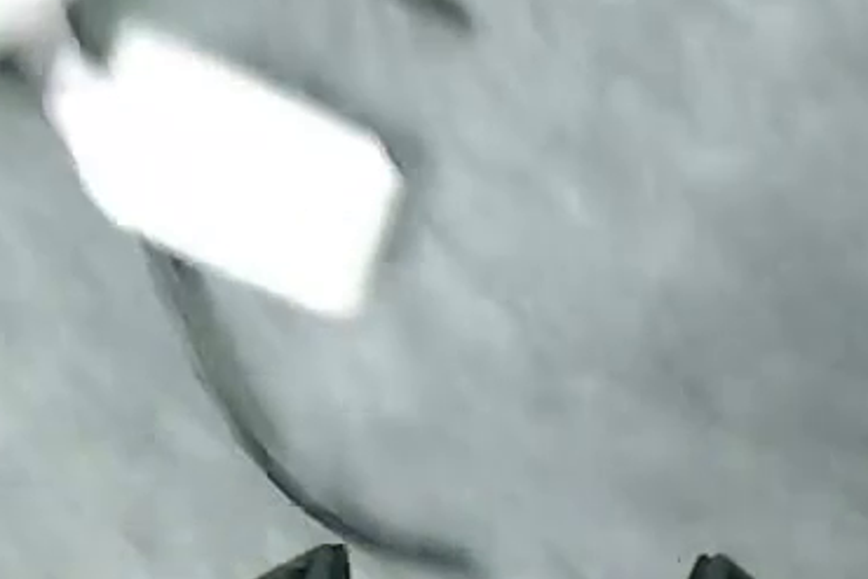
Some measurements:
Tell me how wide the outlet socket at <226, 167> is. To grasp the outlet socket at <226, 167>, the gripper must open about 0.036 m.
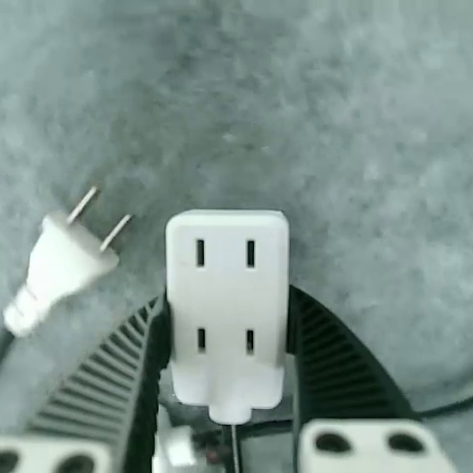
Tell me how wide the outlet block at <226, 281> is. To grasp the outlet block at <226, 281>, the gripper must open about 0.030 m.
